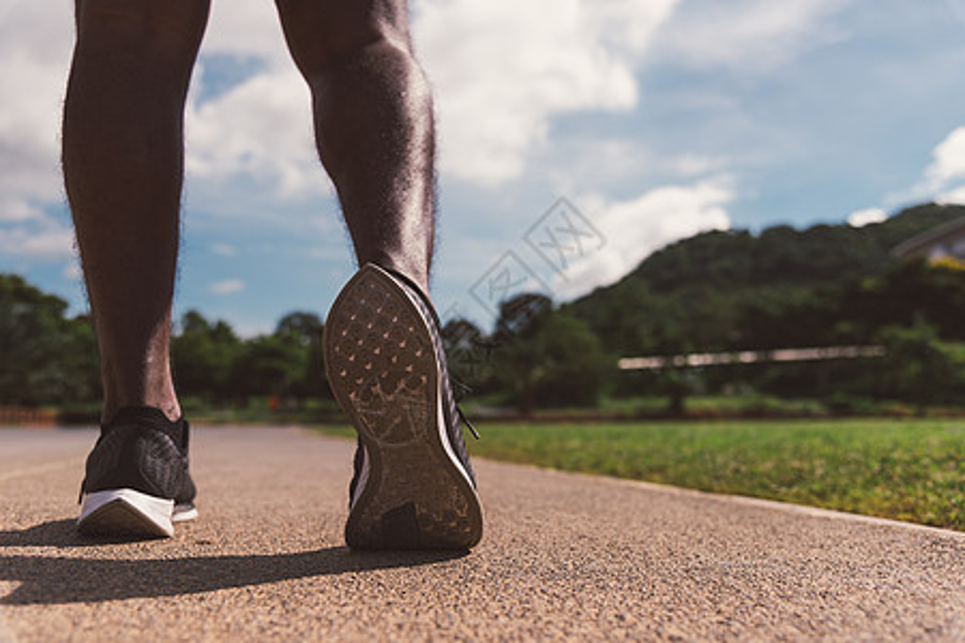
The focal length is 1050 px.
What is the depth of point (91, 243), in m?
1.024
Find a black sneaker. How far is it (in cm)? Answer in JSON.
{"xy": [399, 419], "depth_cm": 89.8}
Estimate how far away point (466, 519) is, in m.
0.923
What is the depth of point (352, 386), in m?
0.904
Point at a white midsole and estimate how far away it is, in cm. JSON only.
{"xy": [134, 502], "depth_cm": 98.4}
